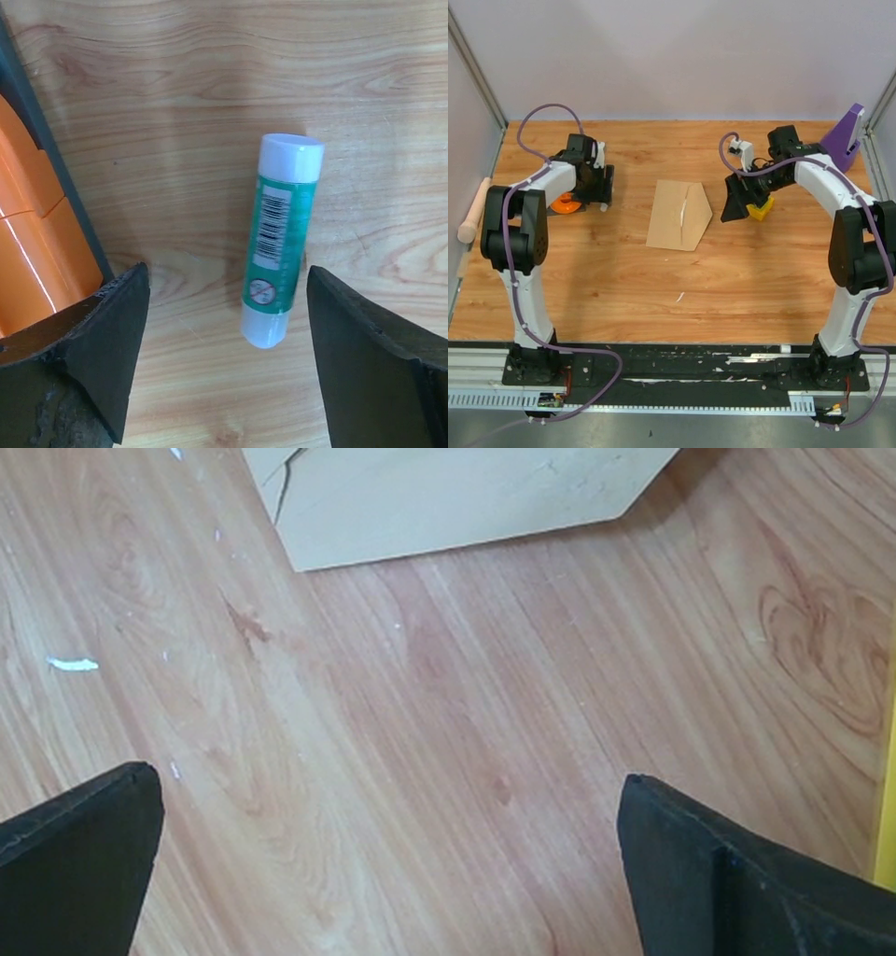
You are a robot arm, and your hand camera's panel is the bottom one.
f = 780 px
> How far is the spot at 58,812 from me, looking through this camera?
About 4.5in
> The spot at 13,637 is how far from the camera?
About 13.6in
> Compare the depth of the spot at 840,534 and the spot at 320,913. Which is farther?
The spot at 320,913
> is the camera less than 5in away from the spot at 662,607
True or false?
False
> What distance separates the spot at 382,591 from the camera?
About 10.2in
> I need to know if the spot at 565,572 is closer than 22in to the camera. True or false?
True
